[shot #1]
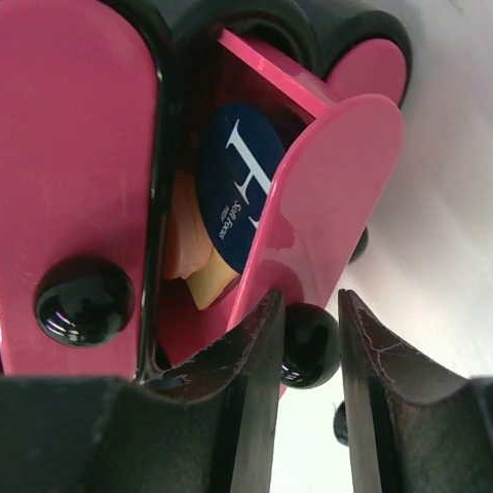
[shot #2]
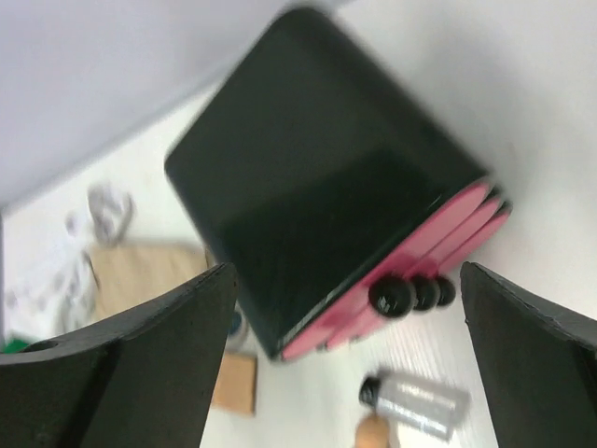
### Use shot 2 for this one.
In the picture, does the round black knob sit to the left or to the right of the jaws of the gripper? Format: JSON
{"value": "right"}

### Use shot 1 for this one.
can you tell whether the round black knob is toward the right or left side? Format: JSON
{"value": "left"}

